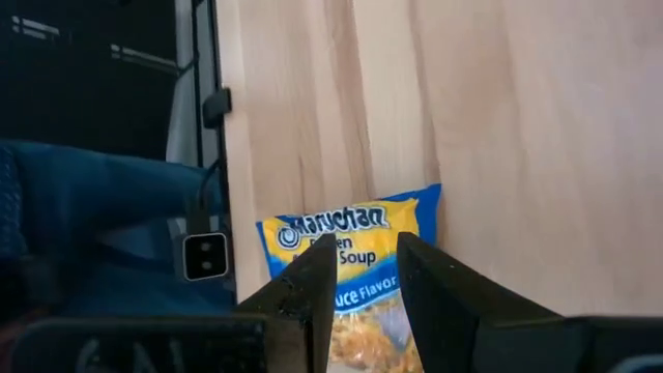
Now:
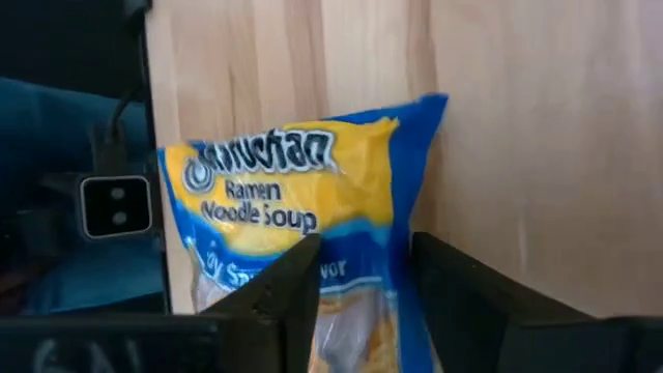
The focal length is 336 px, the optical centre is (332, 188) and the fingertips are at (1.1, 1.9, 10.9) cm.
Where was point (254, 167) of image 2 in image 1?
[333, 229]
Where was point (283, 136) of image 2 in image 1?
[354, 210]
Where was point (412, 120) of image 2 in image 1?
[425, 198]
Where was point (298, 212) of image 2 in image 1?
[364, 253]
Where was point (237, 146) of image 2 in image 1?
[321, 218]
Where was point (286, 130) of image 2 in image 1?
[355, 206]
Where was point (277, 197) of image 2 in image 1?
[349, 246]
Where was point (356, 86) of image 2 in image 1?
[392, 179]
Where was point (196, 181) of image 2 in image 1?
[286, 242]
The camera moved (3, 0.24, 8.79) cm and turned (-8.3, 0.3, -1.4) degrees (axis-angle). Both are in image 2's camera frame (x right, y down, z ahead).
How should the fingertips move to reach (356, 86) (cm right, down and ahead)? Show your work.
In image 1: (392, 179)
Lens distortion: small
Corrected for the turn = (392, 179) rotated by (8.3, -0.3, 1.4) degrees = (392, 131)
Disparity in y = 131 - 86 = 45 px
Pixels from centre = 131 - 188 = -57 px
Depth = (focal length * move down - pixels from centre * move ahead) / disparity = (336 * 0.24 - (-57) * 8.79) / 45 = (80.64 - (-501.03)) / 45 = 581.67 / 45 = 12.9 cm
Right of the camera = (x - centre x) * depth / focal length = (356 - 332) * 12.9 / 336 = 0.9 cm
Down from the camera = (y - centre y) * depth / focal length = (86 - 188) * 12.9 / 336 = -3.9 cm
From the fingertips = (right, down, depth) - fingertips = (0.9, -3.9, 12.9) - (1.1, 1.9, 10.9) = (-0.2, -5.8, 2.0) cm
Would the fingertips close on that exact spot? no
